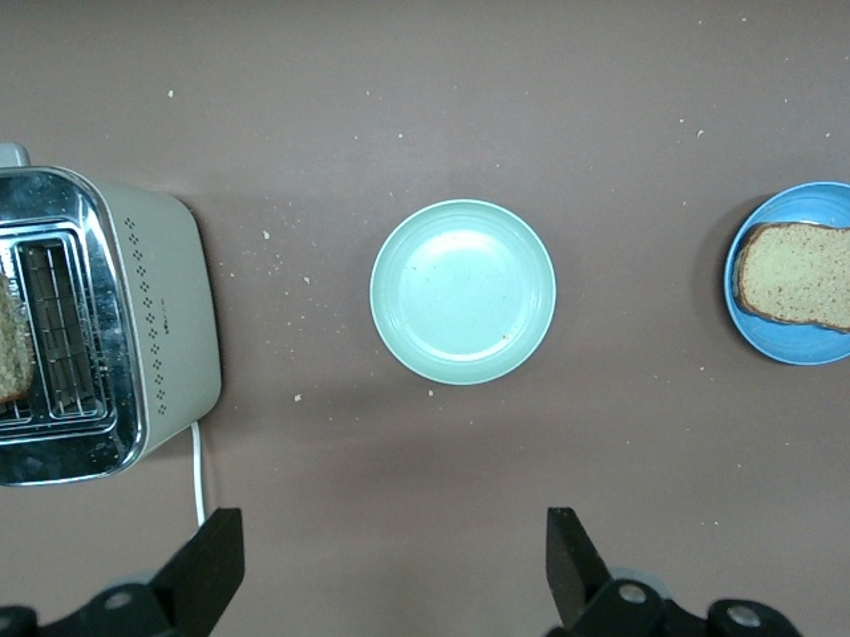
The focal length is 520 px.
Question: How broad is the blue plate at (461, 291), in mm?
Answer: 197 millimeters

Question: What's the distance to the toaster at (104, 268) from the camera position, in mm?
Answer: 386 millimeters

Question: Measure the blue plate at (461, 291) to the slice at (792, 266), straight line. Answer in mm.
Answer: 356 millimeters

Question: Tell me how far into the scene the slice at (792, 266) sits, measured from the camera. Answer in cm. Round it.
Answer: 55 centimeters

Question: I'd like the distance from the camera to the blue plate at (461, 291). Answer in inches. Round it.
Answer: 22 inches

